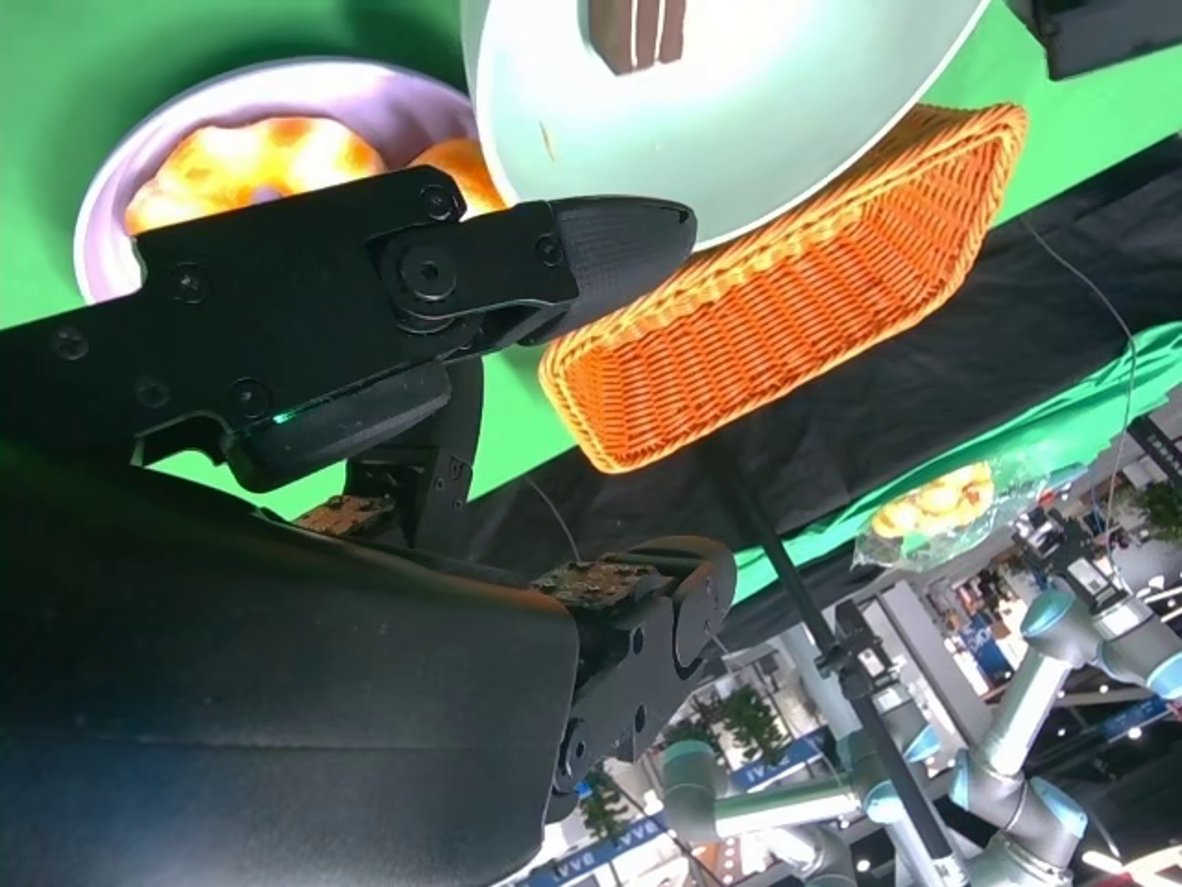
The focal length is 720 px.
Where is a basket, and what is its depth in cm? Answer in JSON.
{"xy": [765, 313], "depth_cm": 52.9}
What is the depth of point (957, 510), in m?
0.976
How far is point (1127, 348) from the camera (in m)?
0.931
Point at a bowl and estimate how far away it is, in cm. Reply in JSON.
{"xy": [403, 111], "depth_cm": 30.2}
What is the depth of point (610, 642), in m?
0.096
